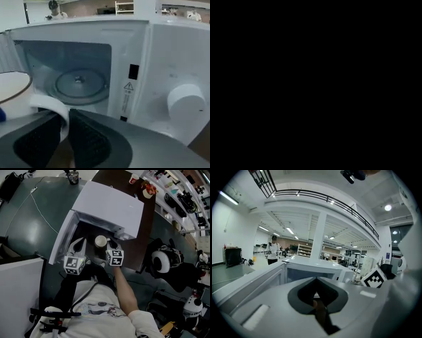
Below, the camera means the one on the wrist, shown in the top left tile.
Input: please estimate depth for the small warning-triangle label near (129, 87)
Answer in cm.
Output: 16.0 centimeters
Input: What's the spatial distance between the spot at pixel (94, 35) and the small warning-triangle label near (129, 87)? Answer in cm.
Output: 8.6 centimeters
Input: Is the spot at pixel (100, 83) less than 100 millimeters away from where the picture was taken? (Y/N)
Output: N
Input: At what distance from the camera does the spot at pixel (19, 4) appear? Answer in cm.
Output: 212.5 centimeters
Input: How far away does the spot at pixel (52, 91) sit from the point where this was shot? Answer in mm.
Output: 300 millimeters
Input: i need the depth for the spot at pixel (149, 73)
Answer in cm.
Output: 11.2 centimeters
